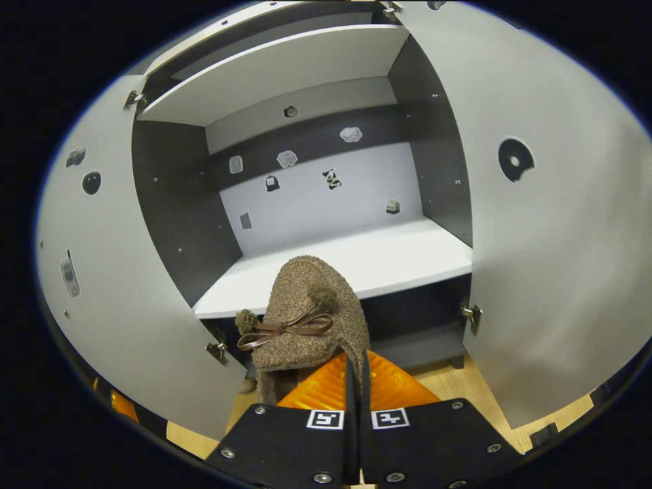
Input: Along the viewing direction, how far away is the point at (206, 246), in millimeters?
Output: 474 millimeters.
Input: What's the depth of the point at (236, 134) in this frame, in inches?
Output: 19.5 inches.
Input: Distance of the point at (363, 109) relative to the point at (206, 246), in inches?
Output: 21.7 inches.
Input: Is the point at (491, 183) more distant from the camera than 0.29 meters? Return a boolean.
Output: False
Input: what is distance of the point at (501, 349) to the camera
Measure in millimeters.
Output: 198 millimeters.
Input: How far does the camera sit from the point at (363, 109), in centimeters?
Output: 45.1 centimeters.
